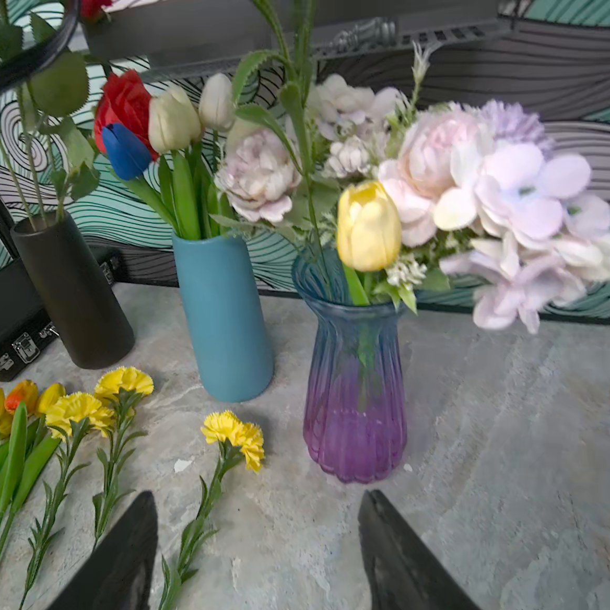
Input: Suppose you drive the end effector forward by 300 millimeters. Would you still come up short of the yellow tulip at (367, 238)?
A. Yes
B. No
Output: B. No
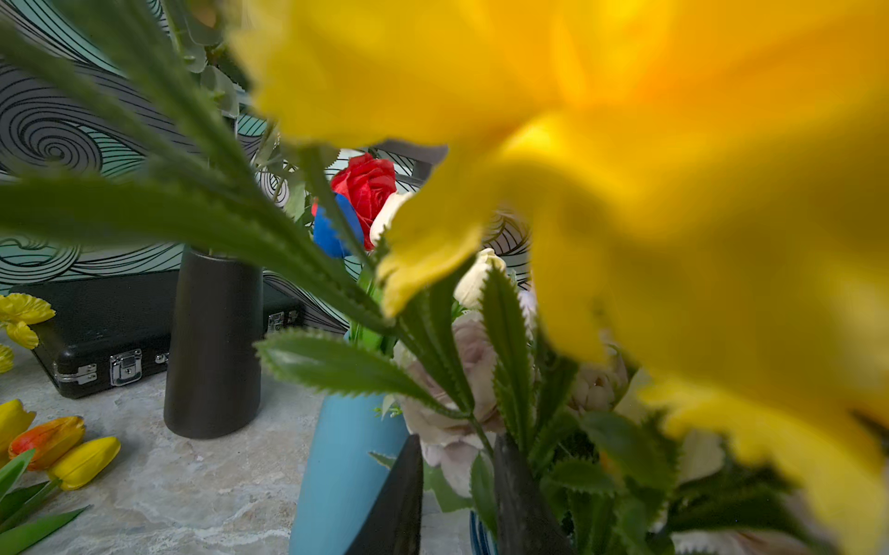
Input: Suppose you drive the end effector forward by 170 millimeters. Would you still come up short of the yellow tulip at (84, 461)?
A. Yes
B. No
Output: B. No
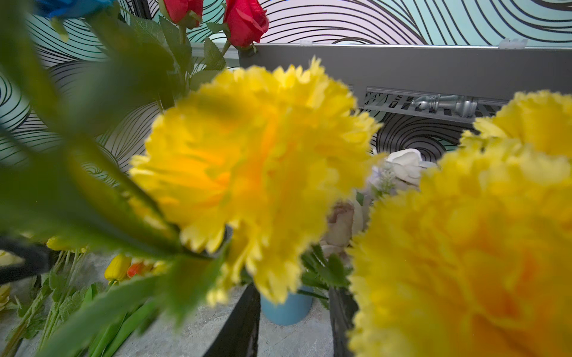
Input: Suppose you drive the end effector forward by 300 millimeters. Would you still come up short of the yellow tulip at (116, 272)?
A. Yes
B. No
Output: B. No
